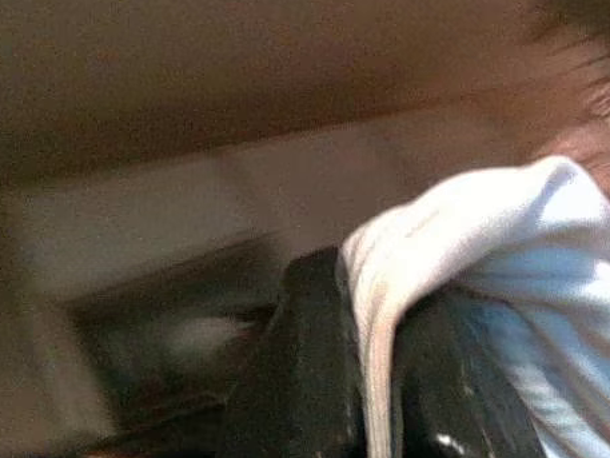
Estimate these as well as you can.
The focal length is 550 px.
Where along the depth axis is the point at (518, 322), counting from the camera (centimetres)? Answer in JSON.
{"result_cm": 9.0}
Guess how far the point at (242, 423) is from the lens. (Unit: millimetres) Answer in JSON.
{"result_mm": 61}
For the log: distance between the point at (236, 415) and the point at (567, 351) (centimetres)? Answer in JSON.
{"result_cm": 5.5}
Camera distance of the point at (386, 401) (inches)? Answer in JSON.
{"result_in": 2.5}
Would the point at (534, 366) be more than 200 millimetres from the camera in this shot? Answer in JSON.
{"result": false}
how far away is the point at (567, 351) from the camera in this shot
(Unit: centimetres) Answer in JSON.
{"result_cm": 8.5}
